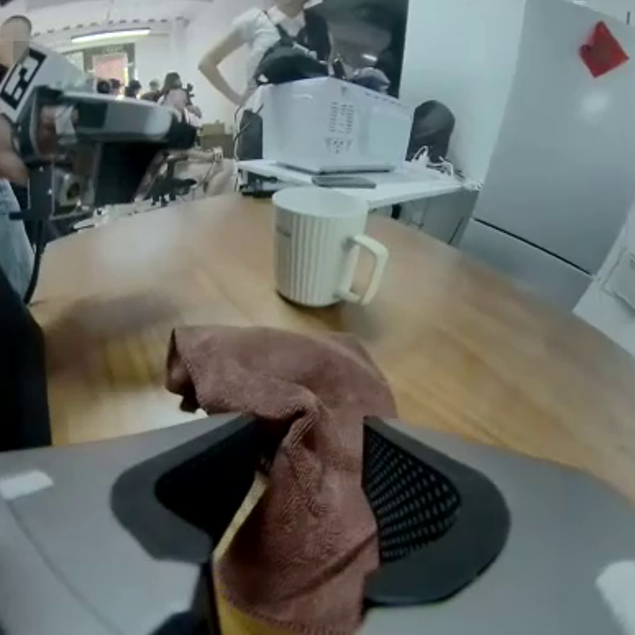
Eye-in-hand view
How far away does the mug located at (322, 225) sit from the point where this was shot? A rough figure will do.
approximately 20 cm

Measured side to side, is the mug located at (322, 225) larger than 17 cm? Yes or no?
no

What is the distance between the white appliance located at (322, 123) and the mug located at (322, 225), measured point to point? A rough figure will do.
approximately 55 cm

